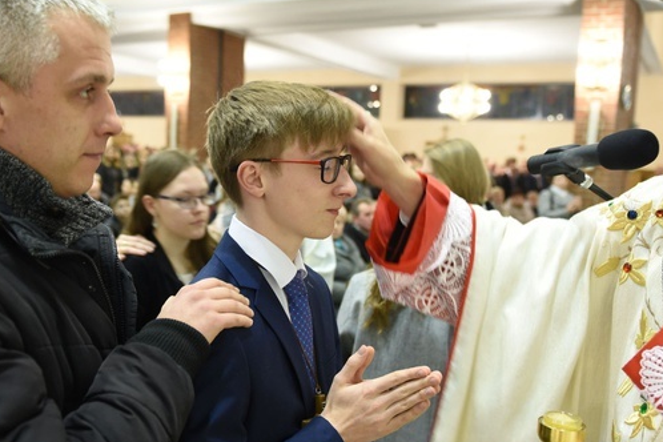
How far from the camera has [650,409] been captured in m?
1.43

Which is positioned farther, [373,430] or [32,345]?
[373,430]

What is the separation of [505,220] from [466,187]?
0.98 meters

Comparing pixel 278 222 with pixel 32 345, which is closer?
pixel 32 345

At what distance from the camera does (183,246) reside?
3.22 m

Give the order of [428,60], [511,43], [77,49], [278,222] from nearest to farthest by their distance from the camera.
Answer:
1. [77,49]
2. [278,222]
3. [511,43]
4. [428,60]

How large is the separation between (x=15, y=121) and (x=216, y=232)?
3.28 metres

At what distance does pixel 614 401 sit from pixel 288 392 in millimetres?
747

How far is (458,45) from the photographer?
13467 mm

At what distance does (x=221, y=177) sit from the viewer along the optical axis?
1.60 metres

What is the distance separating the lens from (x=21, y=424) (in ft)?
2.88

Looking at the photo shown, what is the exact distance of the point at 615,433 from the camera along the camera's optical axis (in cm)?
151

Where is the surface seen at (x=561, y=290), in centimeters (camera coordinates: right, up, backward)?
(54, -17, -168)

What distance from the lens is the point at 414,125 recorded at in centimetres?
1719

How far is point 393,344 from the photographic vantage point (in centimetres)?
245

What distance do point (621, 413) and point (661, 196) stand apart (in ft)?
1.66

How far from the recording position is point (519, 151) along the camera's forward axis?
16.3 metres

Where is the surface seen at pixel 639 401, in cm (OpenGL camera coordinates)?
(63, -37, -147)

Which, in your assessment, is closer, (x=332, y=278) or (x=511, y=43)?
(x=332, y=278)

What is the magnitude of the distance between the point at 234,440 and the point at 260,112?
679 millimetres

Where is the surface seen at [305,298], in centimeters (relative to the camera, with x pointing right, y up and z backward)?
(-6, -17, -155)

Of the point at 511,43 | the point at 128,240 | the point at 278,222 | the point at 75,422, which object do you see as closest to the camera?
the point at 75,422

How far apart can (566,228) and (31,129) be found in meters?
1.24
